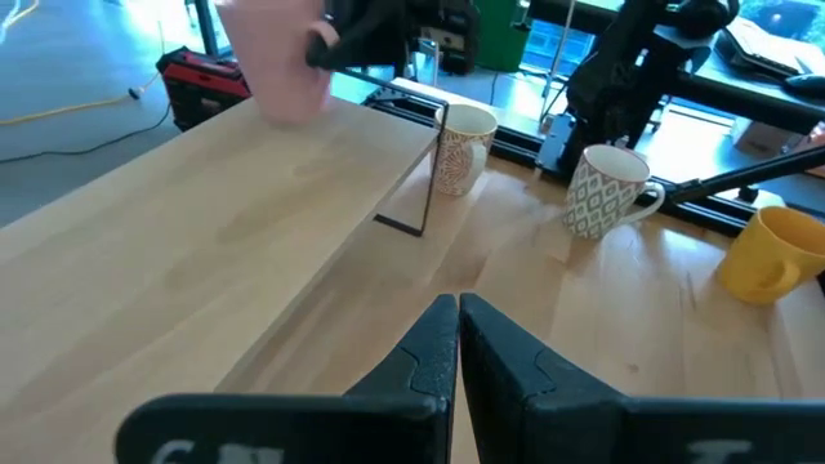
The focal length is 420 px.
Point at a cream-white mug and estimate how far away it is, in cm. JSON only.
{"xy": [471, 128], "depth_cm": 56.8}
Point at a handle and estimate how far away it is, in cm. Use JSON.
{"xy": [654, 187], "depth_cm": 54.2}
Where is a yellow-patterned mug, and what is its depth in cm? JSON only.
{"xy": [775, 258], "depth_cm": 46.9}
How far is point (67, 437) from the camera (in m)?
0.19
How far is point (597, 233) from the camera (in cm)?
56.4
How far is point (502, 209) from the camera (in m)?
0.60
